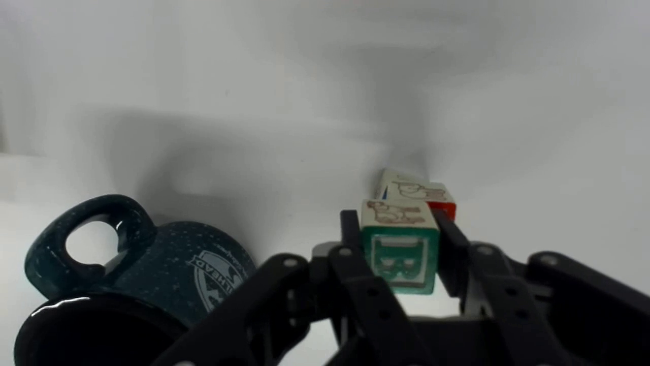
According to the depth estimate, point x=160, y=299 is 17.9 cm from the camera.
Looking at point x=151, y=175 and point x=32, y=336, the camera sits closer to point x=32, y=336.
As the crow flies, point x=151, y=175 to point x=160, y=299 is 9.9 cm.
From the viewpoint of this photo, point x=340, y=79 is 21.3 cm away.
